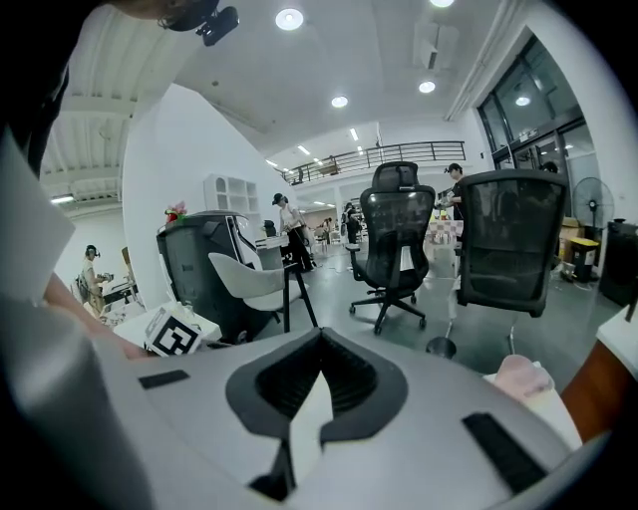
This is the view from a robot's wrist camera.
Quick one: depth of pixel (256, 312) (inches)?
47.5 in from the camera.

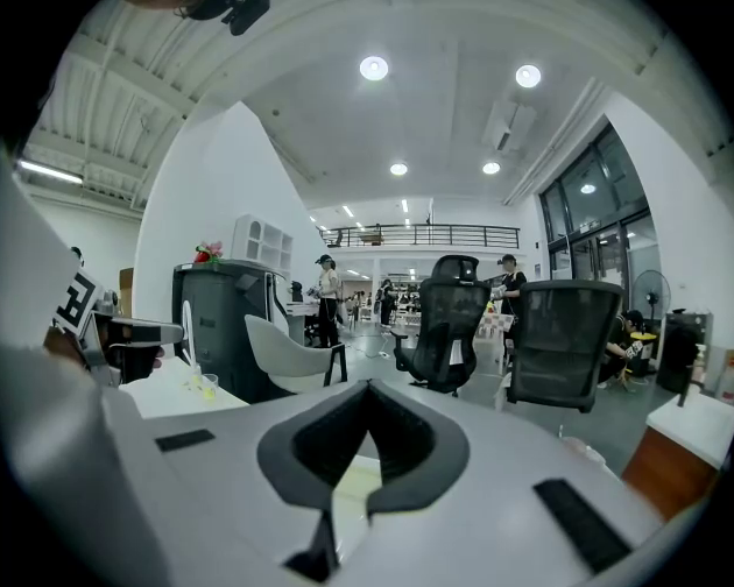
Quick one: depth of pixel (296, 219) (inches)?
130.7 in from the camera.

